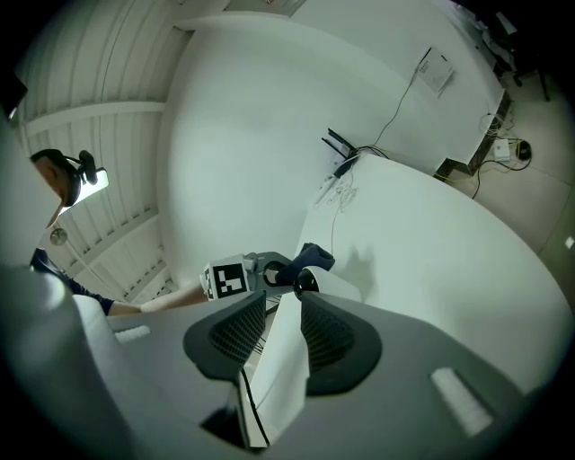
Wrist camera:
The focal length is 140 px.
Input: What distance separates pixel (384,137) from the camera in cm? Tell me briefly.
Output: The camera is separated from pixel (384,137) by 65.6 cm.
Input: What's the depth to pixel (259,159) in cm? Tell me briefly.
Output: The picture puts pixel (259,159) at a depth of 100.9 cm.
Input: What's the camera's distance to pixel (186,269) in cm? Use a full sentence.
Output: The distance between the camera and pixel (186,269) comes out to 241.3 cm.
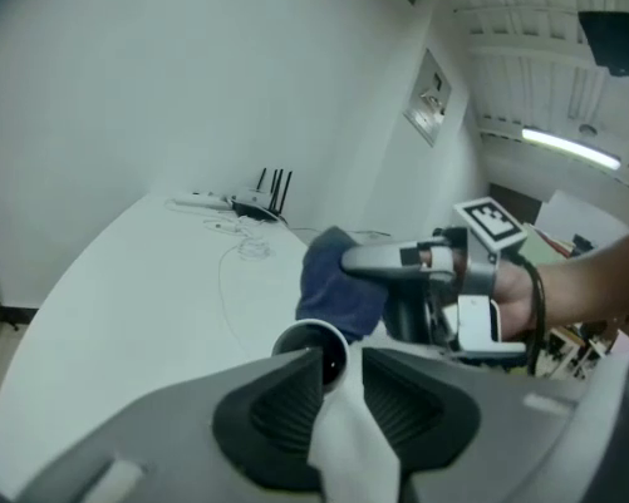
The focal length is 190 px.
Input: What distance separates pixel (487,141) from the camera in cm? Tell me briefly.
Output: The camera is separated from pixel (487,141) by 209.6 cm.
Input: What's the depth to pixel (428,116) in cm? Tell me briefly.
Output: The picture puts pixel (428,116) at a depth of 100.4 cm.
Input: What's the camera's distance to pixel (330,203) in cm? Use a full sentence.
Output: The distance between the camera and pixel (330,203) comes out to 121.3 cm.
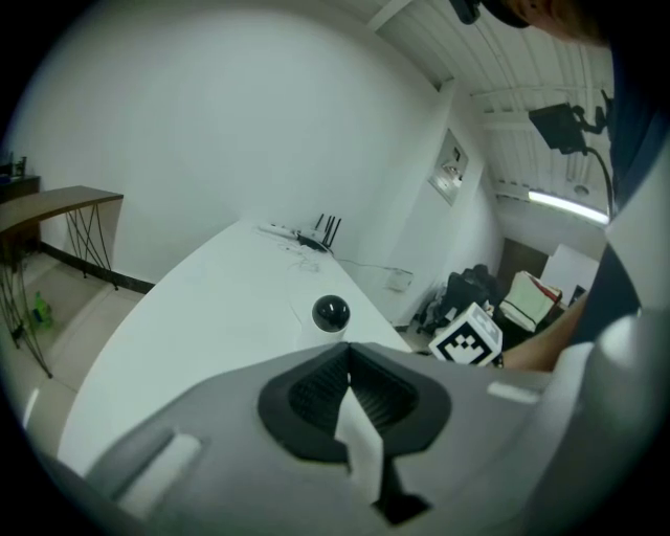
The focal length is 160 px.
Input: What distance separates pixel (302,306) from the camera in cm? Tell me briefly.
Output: The camera is separated from pixel (302,306) by 37.8 cm.
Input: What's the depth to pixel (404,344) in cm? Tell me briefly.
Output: The picture puts pixel (404,344) at a depth of 37.6 cm.
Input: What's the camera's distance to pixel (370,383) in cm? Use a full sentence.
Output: The distance between the camera and pixel (370,383) comes out to 8.1 cm.
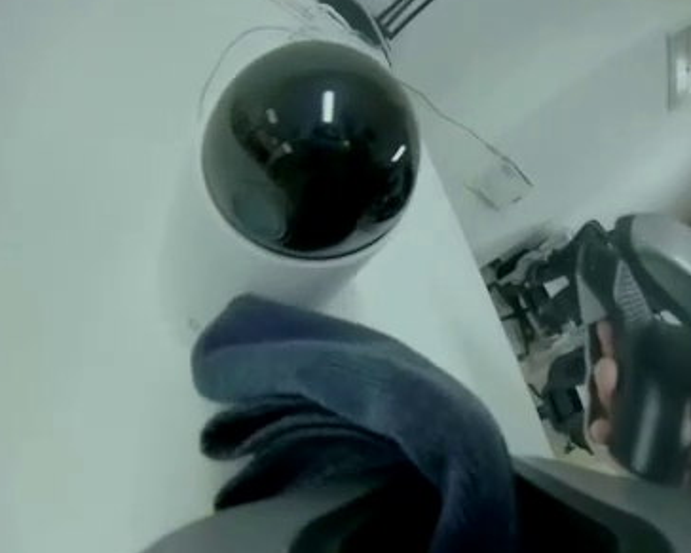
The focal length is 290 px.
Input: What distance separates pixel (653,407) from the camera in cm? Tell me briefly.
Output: The camera is separated from pixel (653,407) by 6.4 cm.
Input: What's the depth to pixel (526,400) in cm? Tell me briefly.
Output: The picture puts pixel (526,400) at a depth of 22.4 cm.
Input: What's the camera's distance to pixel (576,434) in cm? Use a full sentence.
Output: The distance between the camera and pixel (576,434) comes out to 77.7 cm.
